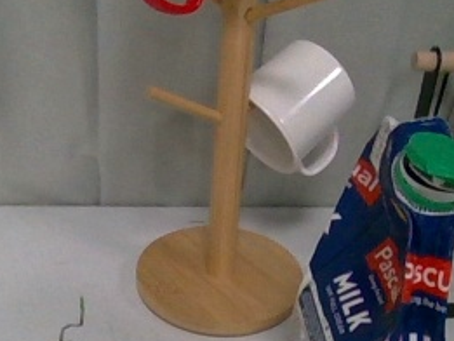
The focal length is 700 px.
Prompt: Say the cup at x=301, y=93 is blown rightward. Does it drift toward the middle or the edge of the image?
Response: The edge.

Prompt: Working up from the photo's lower edge, would the wooden mug tree at x=216, y=277 be met later than the cup at x=301, y=93?
Response: No.

Prompt: To shift a zoomed-in viewing window from the wooden mug tree at x=216, y=277 over to the cup at x=301, y=93, would the window move right or left?
Response: Right.

